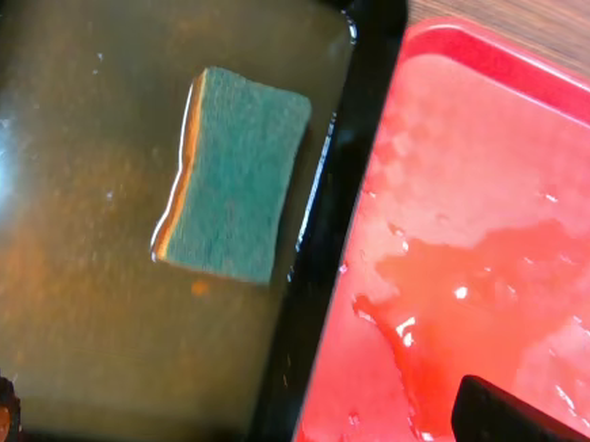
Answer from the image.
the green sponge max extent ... 8.8 cm.
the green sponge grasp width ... 5.1 cm.
